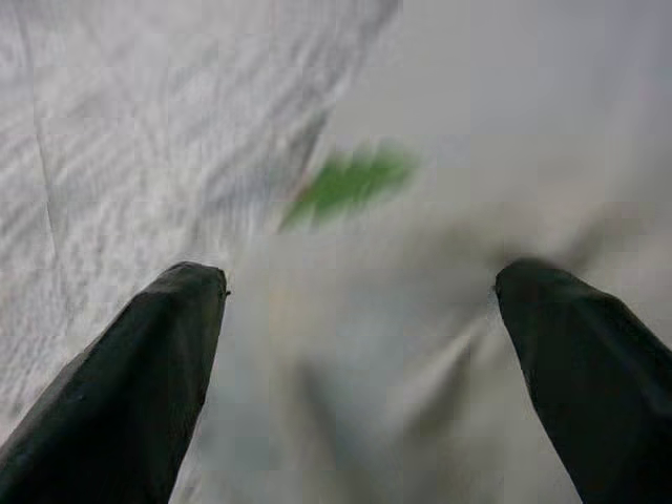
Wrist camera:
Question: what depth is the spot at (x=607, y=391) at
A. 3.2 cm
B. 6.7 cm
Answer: B.

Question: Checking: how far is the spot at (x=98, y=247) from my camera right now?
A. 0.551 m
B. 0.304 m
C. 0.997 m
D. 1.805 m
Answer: B.

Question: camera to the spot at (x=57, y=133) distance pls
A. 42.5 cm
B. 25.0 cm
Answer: A.

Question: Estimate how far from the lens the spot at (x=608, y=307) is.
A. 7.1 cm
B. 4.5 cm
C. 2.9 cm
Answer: A.

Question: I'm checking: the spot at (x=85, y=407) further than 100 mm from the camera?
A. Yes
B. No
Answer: B.

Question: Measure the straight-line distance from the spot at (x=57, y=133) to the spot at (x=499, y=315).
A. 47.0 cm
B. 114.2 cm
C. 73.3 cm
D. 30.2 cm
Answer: A.

